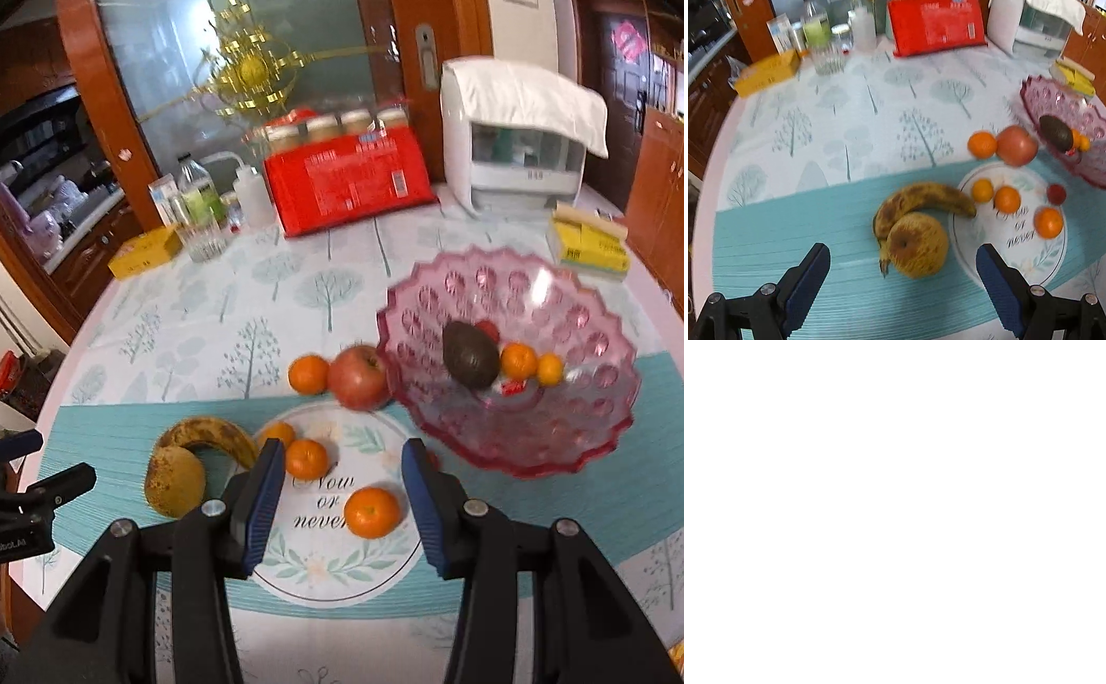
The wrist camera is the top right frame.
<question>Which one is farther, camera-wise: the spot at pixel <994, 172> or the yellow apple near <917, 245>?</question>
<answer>the spot at pixel <994, 172></answer>
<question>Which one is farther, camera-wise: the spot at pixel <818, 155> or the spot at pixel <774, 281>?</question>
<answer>the spot at pixel <818, 155></answer>
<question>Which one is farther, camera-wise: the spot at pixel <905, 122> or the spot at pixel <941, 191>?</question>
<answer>the spot at pixel <905, 122></answer>
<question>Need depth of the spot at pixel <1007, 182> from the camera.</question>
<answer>29.3 cm</answer>
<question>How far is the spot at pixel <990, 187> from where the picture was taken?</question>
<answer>26.3 cm</answer>
